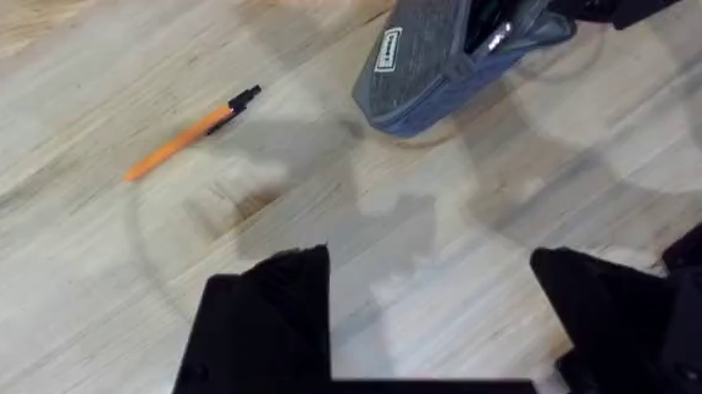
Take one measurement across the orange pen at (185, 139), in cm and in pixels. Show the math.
Actual size ≈ 14.7 cm
Edge pixels: (127, 180), (260, 89)
Size in the image = √((260 − 127)² + (180 − 89)²) = 161 px
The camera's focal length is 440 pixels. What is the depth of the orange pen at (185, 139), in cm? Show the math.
Depth = focal length × actual size / size in the image = 440 × 14.7 / 161 = 40.2 cm
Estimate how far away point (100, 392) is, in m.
0.42
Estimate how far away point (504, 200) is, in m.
0.46
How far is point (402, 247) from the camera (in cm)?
45.0
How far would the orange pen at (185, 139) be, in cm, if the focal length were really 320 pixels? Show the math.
Depth = focal length × actual size / size in the image = 320 × 14.7 / 161 = 29.2 cm
